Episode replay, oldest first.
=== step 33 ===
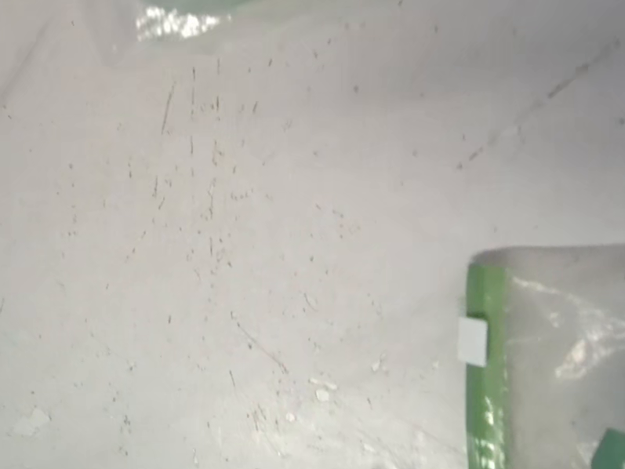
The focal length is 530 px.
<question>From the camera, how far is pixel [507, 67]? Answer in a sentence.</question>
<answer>The camera is 7.1 inches from pixel [507, 67].</answer>
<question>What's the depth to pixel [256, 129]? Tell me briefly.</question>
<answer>Roughly 8.3 inches.</answer>
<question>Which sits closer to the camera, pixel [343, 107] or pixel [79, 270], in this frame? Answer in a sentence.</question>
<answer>Pixel [343, 107] is the nearer one.</answer>
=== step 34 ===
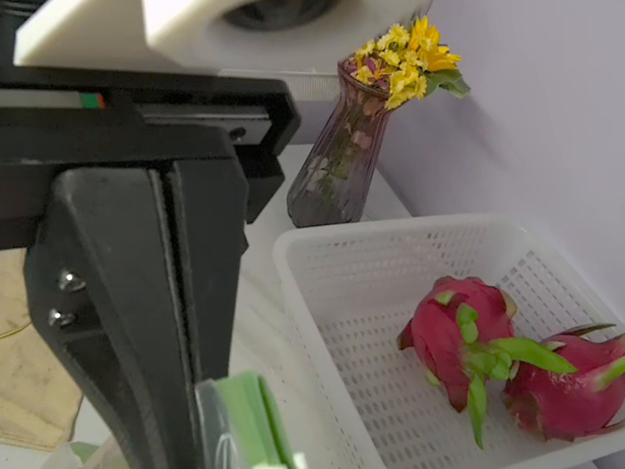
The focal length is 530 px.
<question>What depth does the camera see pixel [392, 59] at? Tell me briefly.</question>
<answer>22.3 inches from the camera.</answer>
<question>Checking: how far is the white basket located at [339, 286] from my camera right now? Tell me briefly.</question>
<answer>Roughly 24.1 inches.</answer>
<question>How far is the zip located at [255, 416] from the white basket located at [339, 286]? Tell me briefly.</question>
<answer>Just about 20.2 inches.</answer>
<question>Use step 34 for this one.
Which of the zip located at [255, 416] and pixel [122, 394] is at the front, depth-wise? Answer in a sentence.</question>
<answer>It's the zip located at [255, 416].</answer>
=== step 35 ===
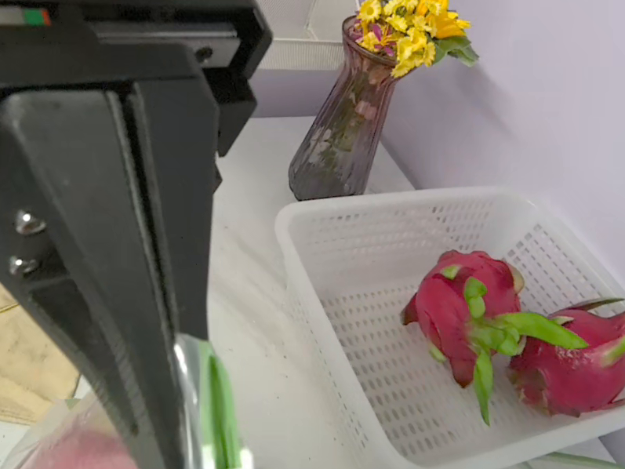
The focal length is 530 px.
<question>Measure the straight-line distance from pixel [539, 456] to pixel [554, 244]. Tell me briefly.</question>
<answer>Roughly 10.8 inches in a straight line.</answer>
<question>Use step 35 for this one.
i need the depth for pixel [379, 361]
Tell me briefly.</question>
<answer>Somewhere near 22.3 inches.</answer>
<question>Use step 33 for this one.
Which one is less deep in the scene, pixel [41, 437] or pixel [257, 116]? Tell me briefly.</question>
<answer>Pixel [257, 116], I think.</answer>
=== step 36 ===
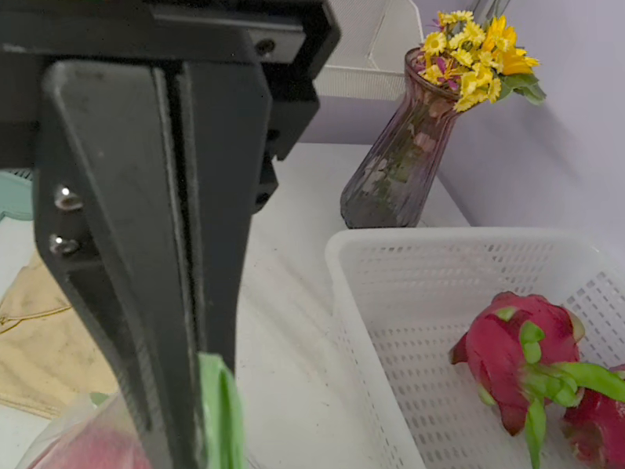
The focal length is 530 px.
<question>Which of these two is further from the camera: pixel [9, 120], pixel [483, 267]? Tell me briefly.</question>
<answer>Looks like pixel [483, 267].</answer>
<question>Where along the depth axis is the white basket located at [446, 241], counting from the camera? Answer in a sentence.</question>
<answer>The depth is 23.4 inches.</answer>
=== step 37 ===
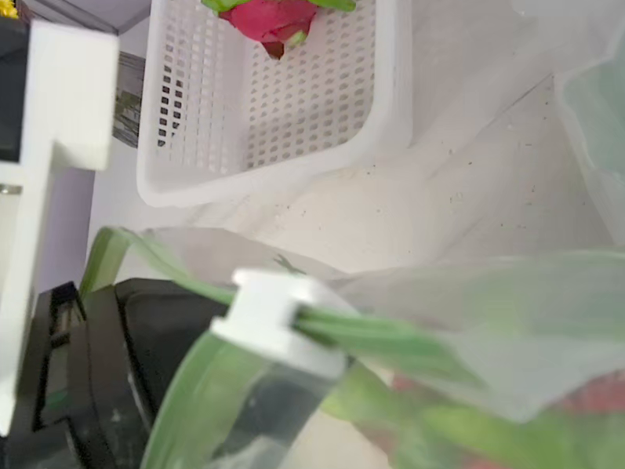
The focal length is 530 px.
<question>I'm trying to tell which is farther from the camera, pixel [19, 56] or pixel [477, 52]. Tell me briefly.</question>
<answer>Pixel [477, 52].</answer>
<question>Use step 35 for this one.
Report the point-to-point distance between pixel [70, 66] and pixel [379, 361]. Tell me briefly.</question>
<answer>Somewhere around 19.9 inches.</answer>
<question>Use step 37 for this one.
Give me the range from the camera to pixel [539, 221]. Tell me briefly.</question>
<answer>Looks like 14.6 inches.</answer>
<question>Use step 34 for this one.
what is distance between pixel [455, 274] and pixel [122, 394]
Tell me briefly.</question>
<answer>Best guess: 24.0 inches.</answer>
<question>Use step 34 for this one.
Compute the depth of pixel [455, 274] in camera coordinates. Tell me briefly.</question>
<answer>About 27.5 inches.</answer>
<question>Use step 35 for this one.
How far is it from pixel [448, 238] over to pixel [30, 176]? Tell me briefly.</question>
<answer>Around 23.9 inches.</answer>
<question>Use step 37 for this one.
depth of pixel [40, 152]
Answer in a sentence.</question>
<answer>Its depth is about 4.5 inches.</answer>
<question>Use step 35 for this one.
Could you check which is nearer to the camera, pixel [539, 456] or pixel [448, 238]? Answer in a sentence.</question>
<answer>Pixel [539, 456] is nearer.</answer>
